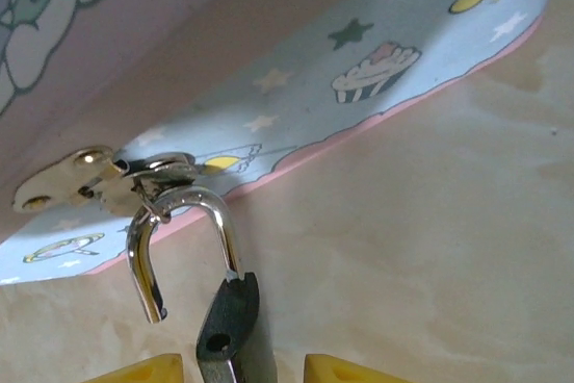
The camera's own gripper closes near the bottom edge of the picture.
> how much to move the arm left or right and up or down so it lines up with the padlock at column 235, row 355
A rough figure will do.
left 0 cm, up 1 cm
